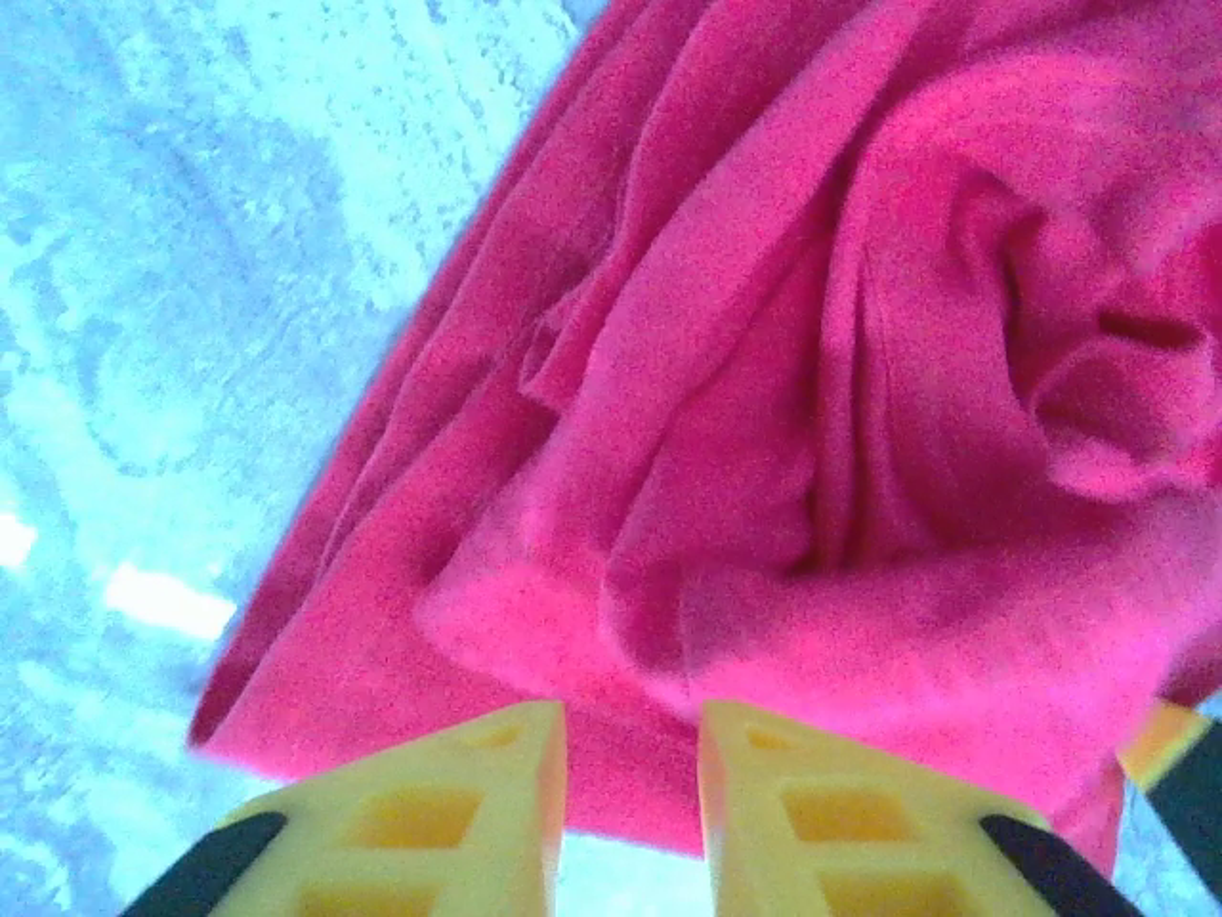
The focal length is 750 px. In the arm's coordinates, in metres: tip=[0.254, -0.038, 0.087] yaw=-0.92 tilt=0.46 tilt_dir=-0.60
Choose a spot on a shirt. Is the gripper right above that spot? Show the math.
Shirt: pixel (802, 383)
Going straight down, the gripper lands at: (516, 583)
Offset right in the image ≈ 0.064 m
Offset up in the image ≈ 0.030 m
Image right, in the arm's axes = (cos(yaw), sin(yaw)) = (cos(-0.92), sin(-0.92)) = (0.606, -0.796)
Image up, in the arm's axes = (-sin(yaw), cos(yaw)) = (0.796, 0.606)
Move = offset right * image right + offset up * image up = 0.064 * (0.606, -0.796) + 0.030 * (0.796, 0.606) = (0.063, -0.033) m
New position = tip + move = (0.254, -0.038) + (0.063, -0.033) = (0.317, -0.071) m
Distance to move = sqrt(0.063^2 + (-0.033)^2) = 0.071 m
Lined up (within 0.02 m)? 0.071 >= 0.02, so no
